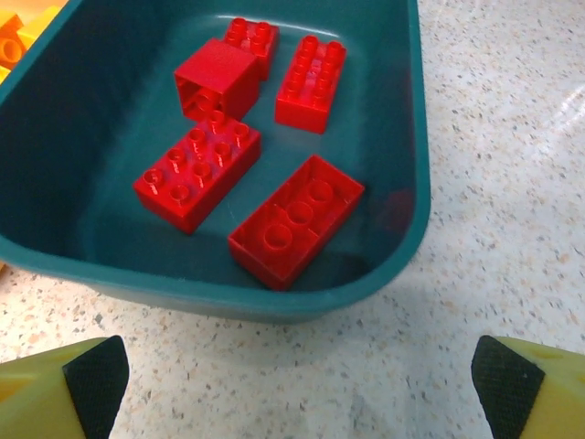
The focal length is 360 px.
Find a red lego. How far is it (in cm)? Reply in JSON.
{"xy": [275, 244], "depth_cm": 15.9}
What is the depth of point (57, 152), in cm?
15.7
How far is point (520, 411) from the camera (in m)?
0.075
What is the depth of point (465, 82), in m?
0.259
